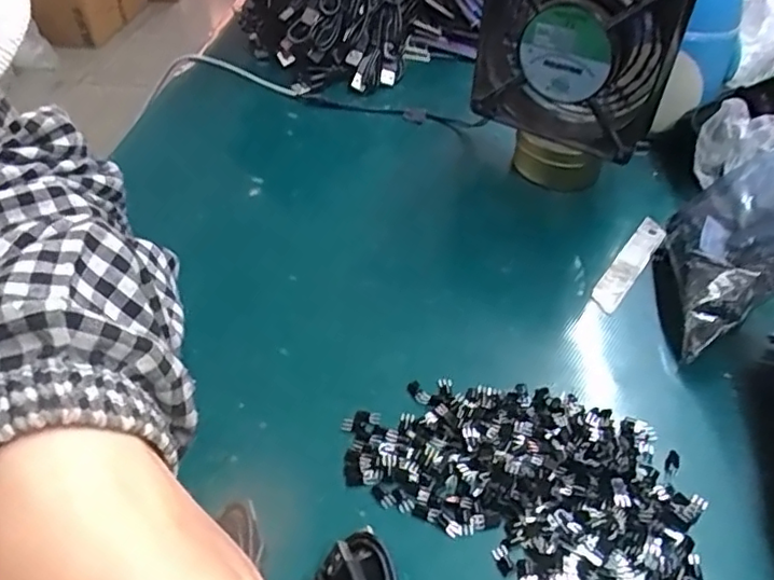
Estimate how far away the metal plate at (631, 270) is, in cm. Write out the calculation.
Endpoints: (657, 222), (599, 308)
Physical span ≈ 6.5 cm
Span in the image = sqrt((657 - 599)^2 + (308 - 222)^2) = 104 px
Focal length ≈ 640 px
Distance = focal length * physical span / span in the image = 640 * 6.5 / 104 = 40.0 cm
